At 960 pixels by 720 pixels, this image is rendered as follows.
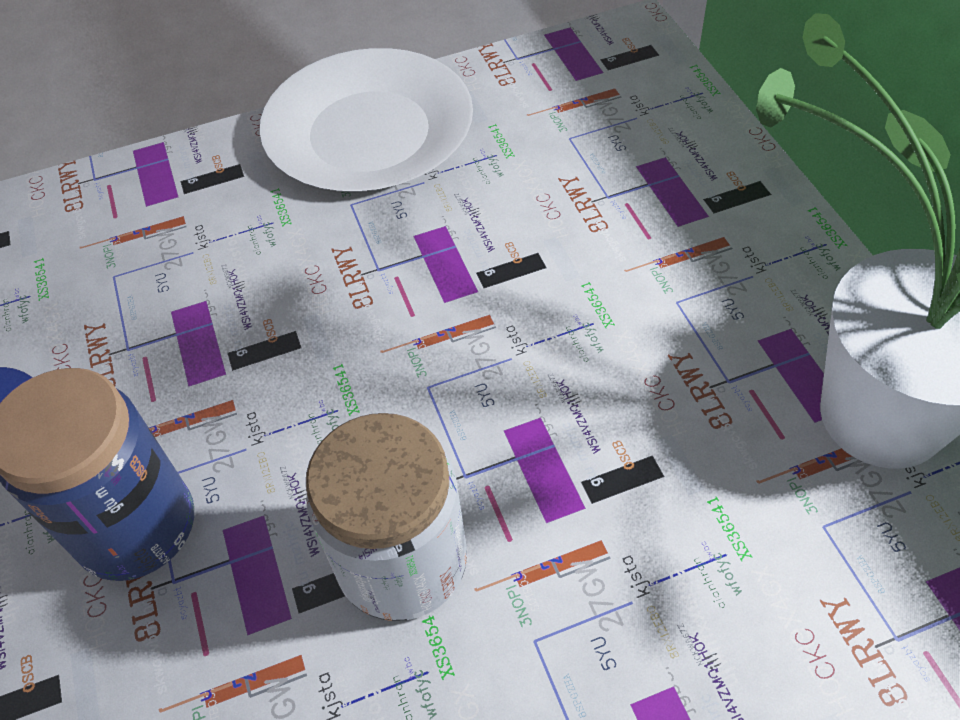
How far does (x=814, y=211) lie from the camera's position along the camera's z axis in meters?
0.731

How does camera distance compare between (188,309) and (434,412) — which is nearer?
(434,412)

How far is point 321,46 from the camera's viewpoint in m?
1.996

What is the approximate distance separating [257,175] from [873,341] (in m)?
0.501

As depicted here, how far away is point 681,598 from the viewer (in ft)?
1.832

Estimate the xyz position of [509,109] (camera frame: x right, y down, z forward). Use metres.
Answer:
(0.026, -0.217, 0.819)

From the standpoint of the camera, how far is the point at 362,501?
0.480 metres

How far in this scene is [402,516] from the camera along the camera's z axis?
1.553ft

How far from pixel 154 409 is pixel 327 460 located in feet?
0.718

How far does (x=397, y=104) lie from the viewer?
82.4 cm

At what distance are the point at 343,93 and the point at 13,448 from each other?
1.509ft

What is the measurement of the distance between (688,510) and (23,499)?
38.3 centimetres

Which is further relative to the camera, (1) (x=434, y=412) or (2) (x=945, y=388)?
(1) (x=434, y=412)

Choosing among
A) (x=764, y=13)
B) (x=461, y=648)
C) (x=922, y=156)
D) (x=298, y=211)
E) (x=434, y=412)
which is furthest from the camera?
(x=764, y=13)

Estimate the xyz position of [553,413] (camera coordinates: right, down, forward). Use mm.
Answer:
(50, 36, 637)

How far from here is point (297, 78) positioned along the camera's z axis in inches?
32.61

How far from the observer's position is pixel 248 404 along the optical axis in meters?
0.655
